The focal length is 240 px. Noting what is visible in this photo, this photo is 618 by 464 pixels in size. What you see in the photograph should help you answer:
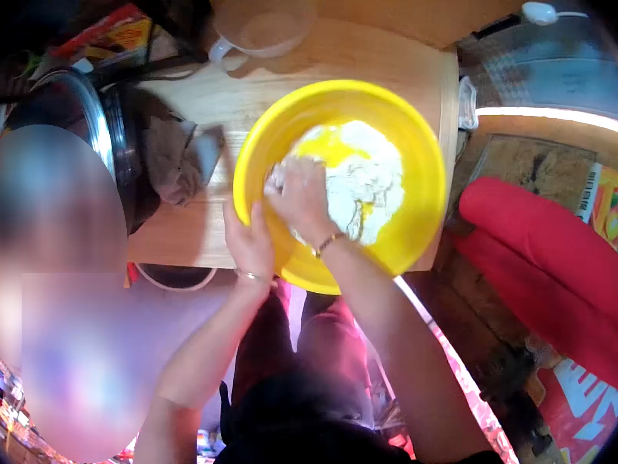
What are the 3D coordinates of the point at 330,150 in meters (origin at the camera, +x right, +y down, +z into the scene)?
(0.038, -0.139, 0.391)

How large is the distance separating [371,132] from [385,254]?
21.4 centimetres

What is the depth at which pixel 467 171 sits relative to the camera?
577mm

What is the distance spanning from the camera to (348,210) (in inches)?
15.22

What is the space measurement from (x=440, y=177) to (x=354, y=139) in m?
0.159

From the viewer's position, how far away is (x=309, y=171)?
35.6 cm

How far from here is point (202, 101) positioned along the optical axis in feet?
1.100

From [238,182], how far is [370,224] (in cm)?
25.3

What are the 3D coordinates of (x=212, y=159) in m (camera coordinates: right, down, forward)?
(-0.165, -0.125, 0.374)

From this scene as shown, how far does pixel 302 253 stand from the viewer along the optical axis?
0.369m

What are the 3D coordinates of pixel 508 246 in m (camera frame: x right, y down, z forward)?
(0.336, 0.020, 0.296)

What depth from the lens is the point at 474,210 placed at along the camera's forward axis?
38.3 cm

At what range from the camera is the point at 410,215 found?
371 millimetres

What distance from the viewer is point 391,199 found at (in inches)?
16.45

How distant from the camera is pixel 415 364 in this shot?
8.71 inches
